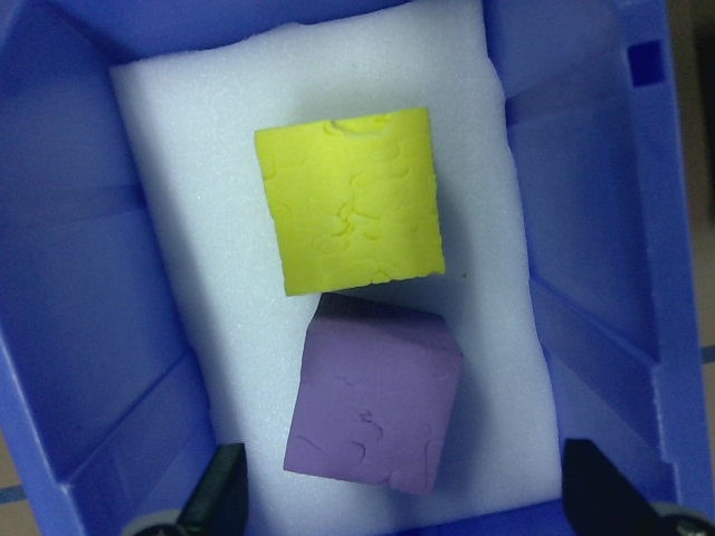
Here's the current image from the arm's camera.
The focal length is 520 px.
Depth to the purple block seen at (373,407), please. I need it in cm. ~19.7 cm
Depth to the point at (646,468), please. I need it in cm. ~16.5 cm
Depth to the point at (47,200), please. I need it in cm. ~17.6 cm
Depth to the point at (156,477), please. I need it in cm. ~20.6 cm
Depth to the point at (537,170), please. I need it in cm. ~20.9 cm
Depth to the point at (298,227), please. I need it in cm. ~18.4 cm
